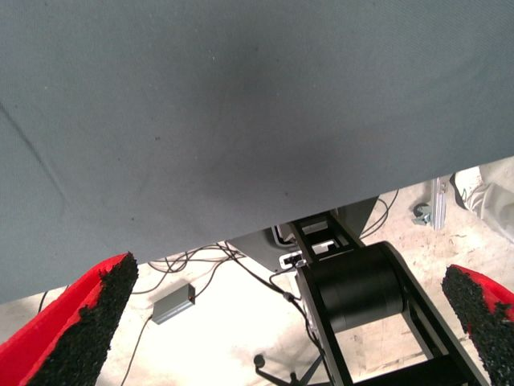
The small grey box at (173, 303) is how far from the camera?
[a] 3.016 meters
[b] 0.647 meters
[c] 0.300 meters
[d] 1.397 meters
[d] 1.397 meters
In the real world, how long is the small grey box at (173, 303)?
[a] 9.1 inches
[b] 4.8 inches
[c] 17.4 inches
[a] 9.1 inches
